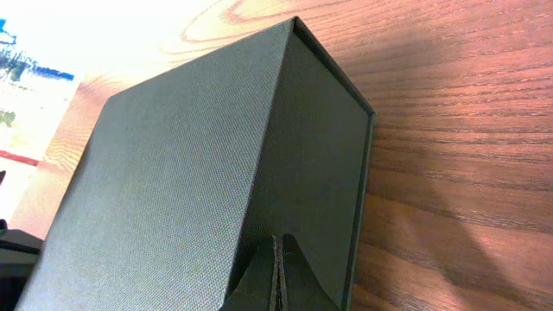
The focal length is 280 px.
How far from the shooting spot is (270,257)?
7.6cm

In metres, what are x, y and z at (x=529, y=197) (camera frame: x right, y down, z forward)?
(0.100, 0.017, 0.109)

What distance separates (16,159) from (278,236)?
3.986 ft

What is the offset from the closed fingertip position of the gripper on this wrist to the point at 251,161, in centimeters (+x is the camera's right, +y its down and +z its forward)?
(-0.8, -3.2, 0.3)

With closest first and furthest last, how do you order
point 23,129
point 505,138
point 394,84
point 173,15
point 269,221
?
point 269,221
point 505,138
point 394,84
point 173,15
point 23,129

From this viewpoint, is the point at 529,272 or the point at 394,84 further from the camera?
the point at 394,84

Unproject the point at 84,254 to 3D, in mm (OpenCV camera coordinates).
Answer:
(-105, 55, 154)

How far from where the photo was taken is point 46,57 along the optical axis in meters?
0.963

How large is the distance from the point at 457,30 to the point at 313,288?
16.4 centimetres

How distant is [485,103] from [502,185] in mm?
41

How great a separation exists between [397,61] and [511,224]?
0.345 ft

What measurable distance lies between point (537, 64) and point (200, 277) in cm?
16.6

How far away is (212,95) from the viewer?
13.0 cm

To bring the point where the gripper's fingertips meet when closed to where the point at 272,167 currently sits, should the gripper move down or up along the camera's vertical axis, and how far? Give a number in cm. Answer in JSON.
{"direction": "up", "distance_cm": 3.0}

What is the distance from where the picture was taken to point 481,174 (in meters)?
0.122

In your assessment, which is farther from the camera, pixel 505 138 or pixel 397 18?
pixel 397 18

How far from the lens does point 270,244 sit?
0.277 feet

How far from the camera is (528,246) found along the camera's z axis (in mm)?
104

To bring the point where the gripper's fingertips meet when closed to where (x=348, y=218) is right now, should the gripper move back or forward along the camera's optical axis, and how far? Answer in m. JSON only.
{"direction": "forward", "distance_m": 0.040}

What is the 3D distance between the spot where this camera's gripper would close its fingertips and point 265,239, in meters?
0.012

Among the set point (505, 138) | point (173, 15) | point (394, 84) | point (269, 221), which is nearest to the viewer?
point (269, 221)

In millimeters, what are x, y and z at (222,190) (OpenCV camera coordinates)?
(-18, 13, 100)

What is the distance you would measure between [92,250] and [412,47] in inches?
8.50

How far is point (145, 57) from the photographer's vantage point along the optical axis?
50.3 cm

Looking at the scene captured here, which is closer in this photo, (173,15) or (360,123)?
(360,123)

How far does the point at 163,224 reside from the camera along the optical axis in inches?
4.52

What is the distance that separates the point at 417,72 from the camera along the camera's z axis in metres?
0.159
